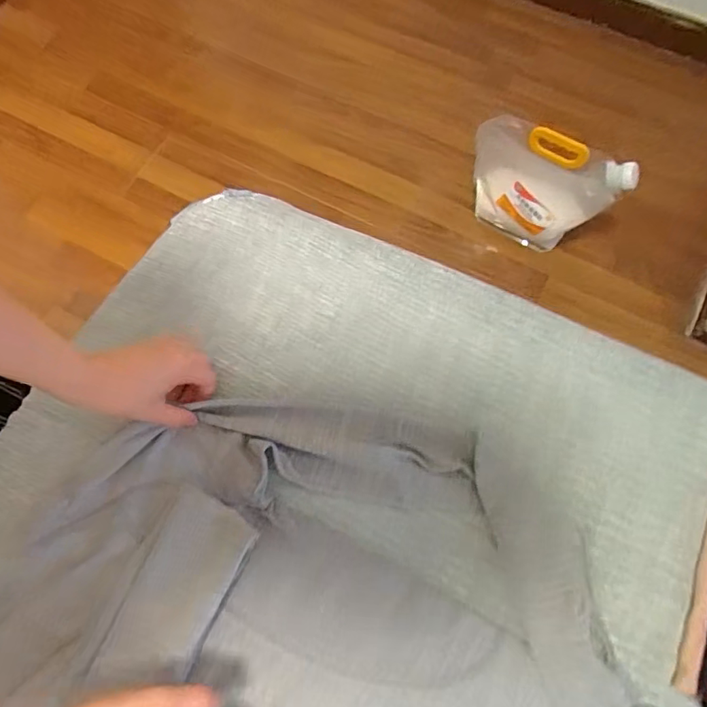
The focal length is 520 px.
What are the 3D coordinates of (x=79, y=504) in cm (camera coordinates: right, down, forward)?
(-25.3, 13.9, 47.7)

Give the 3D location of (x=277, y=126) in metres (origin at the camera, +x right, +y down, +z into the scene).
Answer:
(-0.170, -0.510, 1.161)

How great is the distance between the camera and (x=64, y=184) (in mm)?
1149

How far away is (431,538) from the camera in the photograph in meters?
0.475

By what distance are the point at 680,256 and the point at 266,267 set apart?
105.1cm

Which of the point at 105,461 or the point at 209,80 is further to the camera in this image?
the point at 209,80

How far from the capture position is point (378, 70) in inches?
47.13

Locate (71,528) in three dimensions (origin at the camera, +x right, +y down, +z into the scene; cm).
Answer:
(-25.8, 16.0, 47.3)

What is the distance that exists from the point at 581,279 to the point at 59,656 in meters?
1.033

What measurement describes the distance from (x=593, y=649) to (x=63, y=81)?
1.498 metres

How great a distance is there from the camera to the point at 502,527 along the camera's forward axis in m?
0.471

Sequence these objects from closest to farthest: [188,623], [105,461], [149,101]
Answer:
[188,623], [105,461], [149,101]

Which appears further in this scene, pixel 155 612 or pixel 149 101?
pixel 149 101

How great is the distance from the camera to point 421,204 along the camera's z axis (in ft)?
3.665

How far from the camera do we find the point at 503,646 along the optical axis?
0.438 m

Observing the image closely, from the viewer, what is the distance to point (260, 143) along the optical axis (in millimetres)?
1153

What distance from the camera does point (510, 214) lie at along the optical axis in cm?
101.9

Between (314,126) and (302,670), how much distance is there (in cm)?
107.2

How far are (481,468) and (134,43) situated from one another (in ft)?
4.376

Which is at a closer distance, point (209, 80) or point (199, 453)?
point (199, 453)

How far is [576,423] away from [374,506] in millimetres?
216

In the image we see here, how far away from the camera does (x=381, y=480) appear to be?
0.486m

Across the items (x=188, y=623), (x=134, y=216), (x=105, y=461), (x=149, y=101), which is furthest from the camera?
(x=149, y=101)
